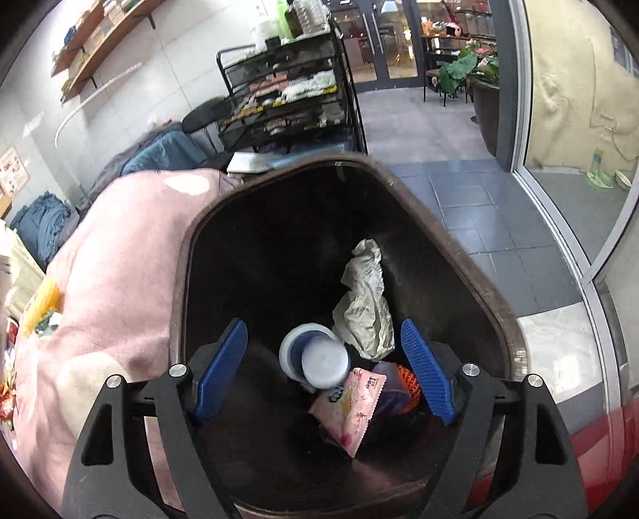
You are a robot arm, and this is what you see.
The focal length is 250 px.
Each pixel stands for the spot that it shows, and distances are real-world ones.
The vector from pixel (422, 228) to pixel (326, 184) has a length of 6 inches.
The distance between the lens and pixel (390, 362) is 13 inches.
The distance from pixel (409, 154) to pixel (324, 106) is 53 inches.
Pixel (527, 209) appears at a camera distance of 35 inches.
